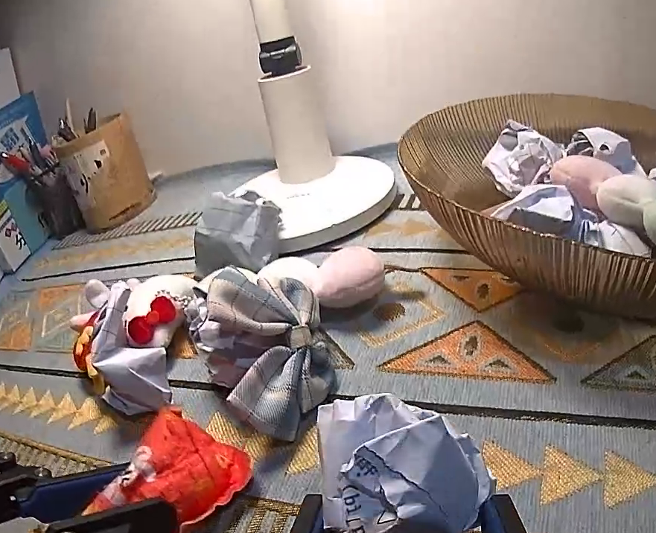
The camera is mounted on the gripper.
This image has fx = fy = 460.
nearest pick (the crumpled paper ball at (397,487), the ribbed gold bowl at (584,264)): the crumpled paper ball
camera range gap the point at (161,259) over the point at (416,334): 6 inches
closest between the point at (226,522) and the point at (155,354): the point at (226,522)
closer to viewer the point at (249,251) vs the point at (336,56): the point at (249,251)
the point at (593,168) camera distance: 9 inches
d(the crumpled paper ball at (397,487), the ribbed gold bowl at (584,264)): 5 inches
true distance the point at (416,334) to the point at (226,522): 5 inches
